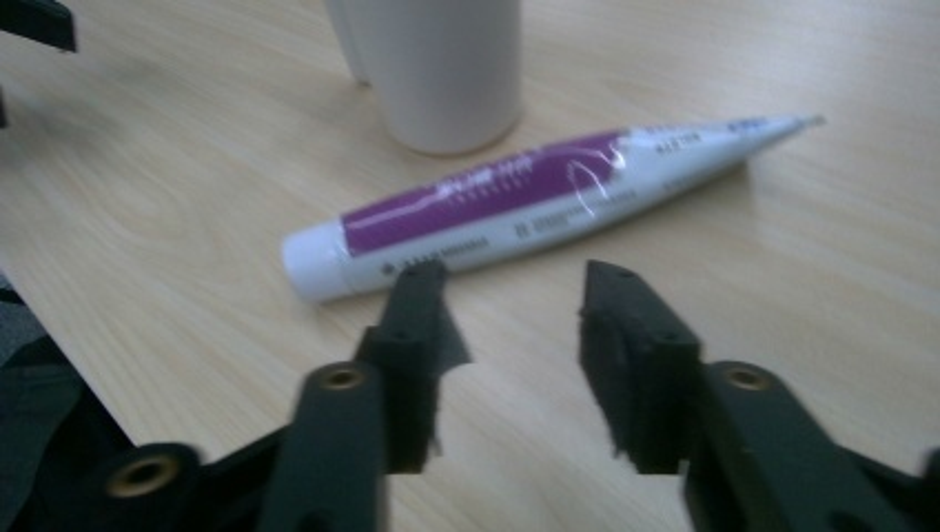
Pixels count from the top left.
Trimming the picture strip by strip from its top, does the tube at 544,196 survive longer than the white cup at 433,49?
yes
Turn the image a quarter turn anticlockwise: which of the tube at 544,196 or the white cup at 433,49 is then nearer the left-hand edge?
the white cup
